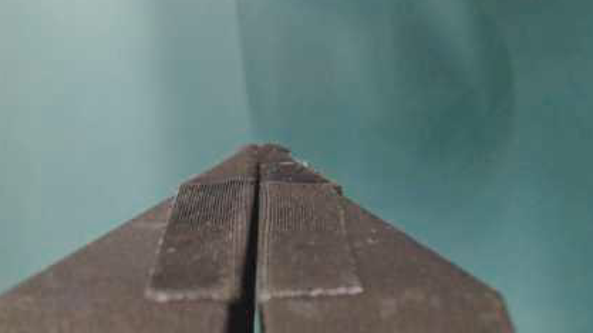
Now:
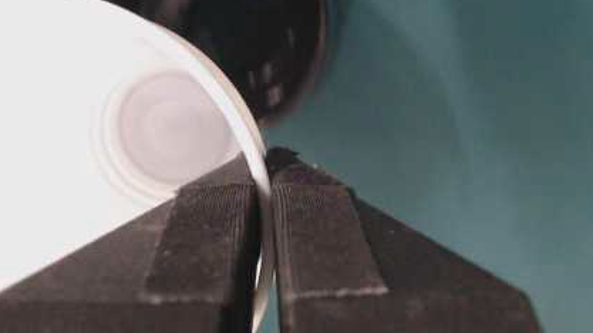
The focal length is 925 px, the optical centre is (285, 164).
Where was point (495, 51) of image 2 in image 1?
out of view
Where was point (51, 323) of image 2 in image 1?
on the gripper
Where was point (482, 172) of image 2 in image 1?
out of view
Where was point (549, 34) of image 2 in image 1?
out of view
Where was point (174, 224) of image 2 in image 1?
on the gripper
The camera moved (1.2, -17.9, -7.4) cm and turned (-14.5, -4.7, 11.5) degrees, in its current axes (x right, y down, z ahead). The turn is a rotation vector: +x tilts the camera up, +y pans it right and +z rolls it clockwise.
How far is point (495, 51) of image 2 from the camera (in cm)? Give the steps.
In image 1: out of view, so can't triangulate
Depth ≈ 31.7 cm
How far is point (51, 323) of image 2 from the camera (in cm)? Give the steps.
In image 1: it moves with the camera, so can't triangulate
Depth ≈ 8.8 cm
